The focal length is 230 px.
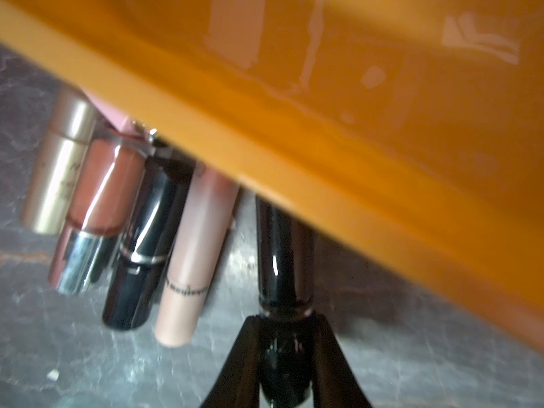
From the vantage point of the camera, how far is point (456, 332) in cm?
9.4

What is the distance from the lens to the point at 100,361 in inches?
5.72

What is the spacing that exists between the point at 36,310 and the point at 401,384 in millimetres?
210

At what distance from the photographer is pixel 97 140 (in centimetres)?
9.7

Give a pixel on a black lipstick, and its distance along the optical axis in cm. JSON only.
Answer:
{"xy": [282, 254], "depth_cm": 7.8}

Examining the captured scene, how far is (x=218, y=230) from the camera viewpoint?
9.4 centimetres

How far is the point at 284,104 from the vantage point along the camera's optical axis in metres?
0.087

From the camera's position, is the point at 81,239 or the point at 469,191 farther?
the point at 81,239

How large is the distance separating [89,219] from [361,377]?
0.454 feet

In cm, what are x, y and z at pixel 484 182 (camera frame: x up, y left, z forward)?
(0.7, -7.6, 7.8)

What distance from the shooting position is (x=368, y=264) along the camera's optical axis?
0.097 m

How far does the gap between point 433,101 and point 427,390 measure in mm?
116

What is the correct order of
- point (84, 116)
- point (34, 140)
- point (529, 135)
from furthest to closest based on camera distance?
point (34, 140), point (84, 116), point (529, 135)

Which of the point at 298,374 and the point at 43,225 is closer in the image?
the point at 298,374

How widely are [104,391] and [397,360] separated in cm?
17.2

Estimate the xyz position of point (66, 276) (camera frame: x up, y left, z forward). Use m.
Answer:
(-0.030, 0.092, 0.108)

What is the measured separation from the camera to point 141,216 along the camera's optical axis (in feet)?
0.318

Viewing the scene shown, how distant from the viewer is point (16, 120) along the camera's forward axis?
0.125 metres
